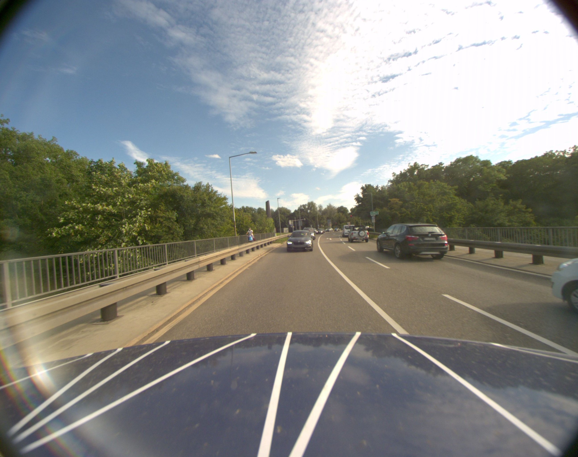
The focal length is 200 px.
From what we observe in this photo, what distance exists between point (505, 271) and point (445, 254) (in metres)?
1.67

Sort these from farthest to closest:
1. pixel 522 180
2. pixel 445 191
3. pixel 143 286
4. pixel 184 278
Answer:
pixel 522 180
pixel 445 191
pixel 184 278
pixel 143 286

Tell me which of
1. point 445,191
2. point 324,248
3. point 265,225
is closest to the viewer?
point 324,248

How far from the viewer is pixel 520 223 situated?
108 ft

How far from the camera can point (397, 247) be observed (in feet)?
30.8

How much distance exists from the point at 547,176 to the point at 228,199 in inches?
2577

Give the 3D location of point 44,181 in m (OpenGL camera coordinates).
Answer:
(-26.06, 5.24, -21.53)

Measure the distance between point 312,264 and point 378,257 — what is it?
155 inches

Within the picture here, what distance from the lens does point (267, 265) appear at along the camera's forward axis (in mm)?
9316

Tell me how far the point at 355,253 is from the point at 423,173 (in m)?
50.6

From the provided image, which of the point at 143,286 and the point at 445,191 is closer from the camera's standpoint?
the point at 143,286

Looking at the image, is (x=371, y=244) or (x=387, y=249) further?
(x=371, y=244)

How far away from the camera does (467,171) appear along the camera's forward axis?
179 feet

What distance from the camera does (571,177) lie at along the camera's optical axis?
3785 centimetres

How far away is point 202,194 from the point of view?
21.3 metres

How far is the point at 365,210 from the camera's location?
4704 centimetres

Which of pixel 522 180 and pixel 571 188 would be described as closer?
pixel 571 188

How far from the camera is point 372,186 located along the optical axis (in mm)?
54696

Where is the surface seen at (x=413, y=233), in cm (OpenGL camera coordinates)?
(511, -12, -841)

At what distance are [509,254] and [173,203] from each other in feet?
67.1

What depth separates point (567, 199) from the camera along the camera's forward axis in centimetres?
3798

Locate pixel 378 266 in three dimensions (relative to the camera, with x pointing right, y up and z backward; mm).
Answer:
(3713, -1478, -8481)

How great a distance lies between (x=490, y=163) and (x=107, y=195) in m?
66.4
